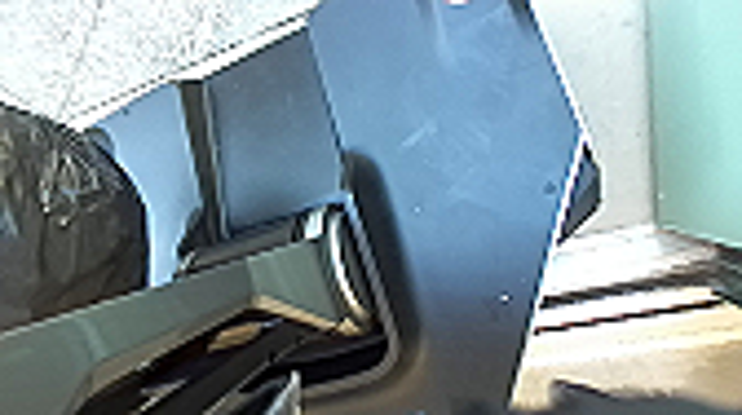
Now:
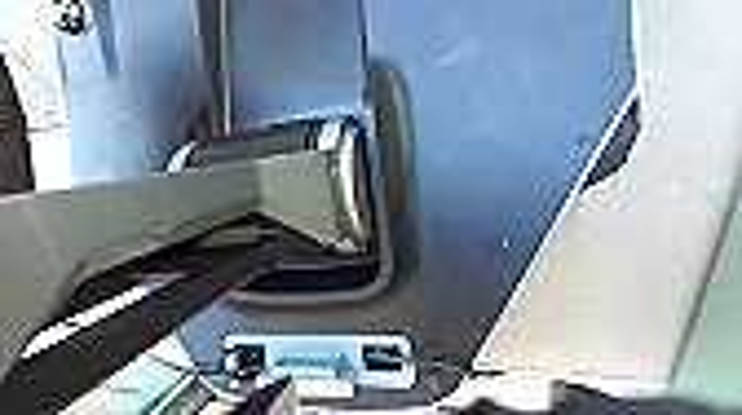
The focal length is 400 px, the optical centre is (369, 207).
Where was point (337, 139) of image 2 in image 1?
[323, 226]
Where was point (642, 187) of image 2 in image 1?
[631, 220]
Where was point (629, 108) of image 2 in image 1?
[583, 155]
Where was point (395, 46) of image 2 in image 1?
[364, 137]
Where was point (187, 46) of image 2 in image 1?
[182, 168]
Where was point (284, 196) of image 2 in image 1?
[277, 289]
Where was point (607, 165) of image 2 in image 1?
[579, 211]
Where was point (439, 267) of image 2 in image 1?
[443, 333]
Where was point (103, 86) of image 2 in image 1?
hidden
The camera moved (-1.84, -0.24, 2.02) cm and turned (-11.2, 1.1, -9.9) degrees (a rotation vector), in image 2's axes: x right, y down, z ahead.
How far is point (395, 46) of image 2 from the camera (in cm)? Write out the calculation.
Same point in image 1: (364, 137)
Lens distortion: small
With the camera's turn undone = (364, 137) rotated by (11.2, -1.1, 9.9) degrees = (376, 52)
Parallax in x = 376 − 395 = -19 px
Pixels from centre = 376 − 369 = 7 px
Depth = (focal length × move right − pixels from centre × move ahead) ÷ parallax = (400 × (-1.84) − 7 × 2.02) ÷ (-19) = (-736 − 14.14) ÷ (-19) = -750.14 ÷ (-19) = 39.5 cm
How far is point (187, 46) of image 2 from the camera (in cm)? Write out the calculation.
Same point in image 1: (182, 168)
Lens distortion: small
With the camera's turn undone = (182, 168) rotated by (11.2, -1.1, 9.9) degrees = (180, 51)
Parallax in x = 180 − 187 = -7 px, too small to triangulate
Depth ≈ 47.5 cm
